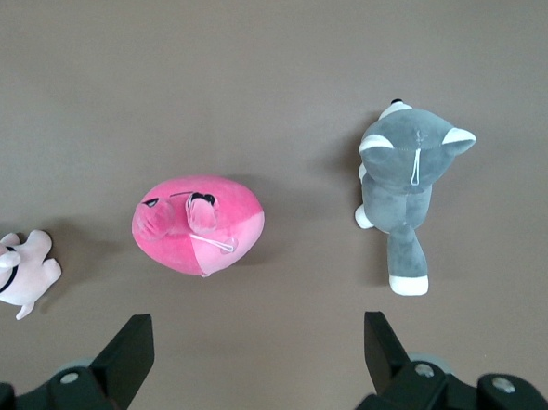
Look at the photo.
the pink toy near (x=197, y=224) sideways distance from gripper = Left 0.086 meters.
jaw tips to the pink toy near (x=197, y=224) forward along the gripper's axis = 0.255 meters.
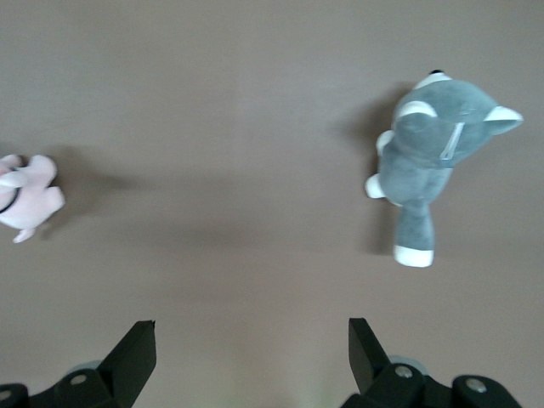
the toy near (x=446, y=118) sideways distance from gripper = Right 0.217 meters.
jaw tips to the toy near (x=446, y=118) forward along the gripper's axis = 0.237 meters.
